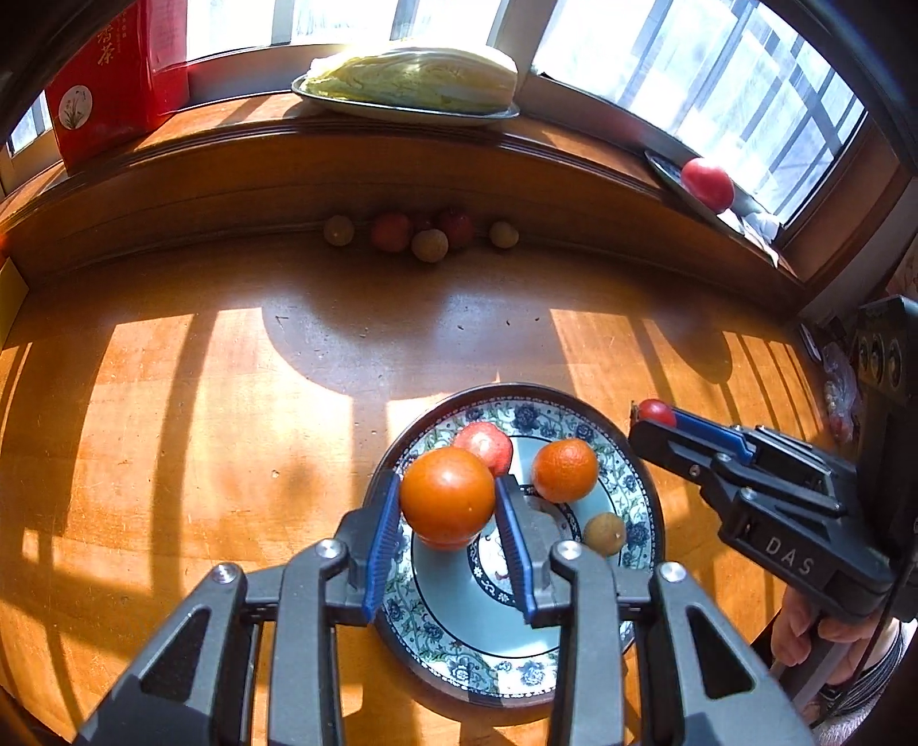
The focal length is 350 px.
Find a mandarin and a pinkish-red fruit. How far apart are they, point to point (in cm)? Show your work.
Mandarin: pixel (566, 471), depth ≈ 16.1 cm
Pinkish-red fruit: pixel (485, 443), depth ≈ 16.1 cm
Difference across the image ≈ 4.3 cm
Depth difference = 16.1 - 16.1 = 0.0 cm
Total distance = √(difference across the image² + depth difference²) = √(4.3² + 0.0²) = 4.3 cm
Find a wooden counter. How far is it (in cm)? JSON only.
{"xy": [201, 402], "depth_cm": 17.1}
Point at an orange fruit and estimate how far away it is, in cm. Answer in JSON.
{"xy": [448, 497], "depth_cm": 10.5}
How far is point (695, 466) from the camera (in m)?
0.11
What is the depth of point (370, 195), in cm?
23.8
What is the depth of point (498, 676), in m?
0.13
